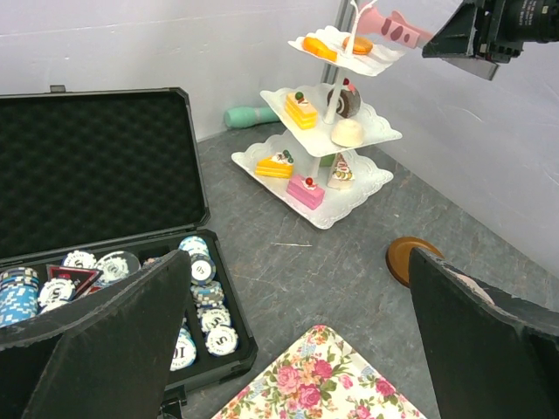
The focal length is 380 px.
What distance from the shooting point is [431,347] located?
0.394 feet

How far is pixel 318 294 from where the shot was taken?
577 millimetres

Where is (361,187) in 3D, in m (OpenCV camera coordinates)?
(0.164, -0.045, 0.748)

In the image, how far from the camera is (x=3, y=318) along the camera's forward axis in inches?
16.44

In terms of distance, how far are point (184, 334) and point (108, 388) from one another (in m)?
0.391

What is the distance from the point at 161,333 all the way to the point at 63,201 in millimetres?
481

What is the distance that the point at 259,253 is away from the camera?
2.017ft

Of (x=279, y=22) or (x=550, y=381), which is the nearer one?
(x=550, y=381)

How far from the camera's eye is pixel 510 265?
684 millimetres

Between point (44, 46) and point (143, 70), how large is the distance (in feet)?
0.481

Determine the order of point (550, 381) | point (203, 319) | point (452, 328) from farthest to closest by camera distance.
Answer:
point (203, 319) > point (452, 328) > point (550, 381)

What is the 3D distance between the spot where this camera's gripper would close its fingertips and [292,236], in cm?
50.4

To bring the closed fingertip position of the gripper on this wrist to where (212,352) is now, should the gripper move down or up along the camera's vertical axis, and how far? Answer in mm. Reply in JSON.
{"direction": "down", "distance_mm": 149}

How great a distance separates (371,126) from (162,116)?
0.352 m

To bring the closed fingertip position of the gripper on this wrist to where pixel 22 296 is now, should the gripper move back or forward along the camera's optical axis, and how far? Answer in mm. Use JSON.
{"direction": "forward", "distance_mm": 289}

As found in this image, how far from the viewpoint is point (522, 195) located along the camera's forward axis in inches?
28.08

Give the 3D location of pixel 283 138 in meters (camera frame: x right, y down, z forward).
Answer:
(0.009, -0.148, 0.787)

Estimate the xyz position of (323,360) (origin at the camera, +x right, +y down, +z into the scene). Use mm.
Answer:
(60, 203, 501)

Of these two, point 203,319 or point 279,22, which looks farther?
point 279,22

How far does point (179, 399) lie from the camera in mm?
415

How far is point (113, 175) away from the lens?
547 millimetres

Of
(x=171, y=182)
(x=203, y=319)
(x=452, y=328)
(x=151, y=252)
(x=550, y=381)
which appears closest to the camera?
(x=550, y=381)

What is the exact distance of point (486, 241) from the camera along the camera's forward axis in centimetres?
72.0

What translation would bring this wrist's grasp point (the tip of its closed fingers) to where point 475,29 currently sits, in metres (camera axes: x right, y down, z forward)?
(0.220, -0.229, 0.273)

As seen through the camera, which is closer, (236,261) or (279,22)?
(236,261)

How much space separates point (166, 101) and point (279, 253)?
0.291 meters

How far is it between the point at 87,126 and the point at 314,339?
43.1 cm
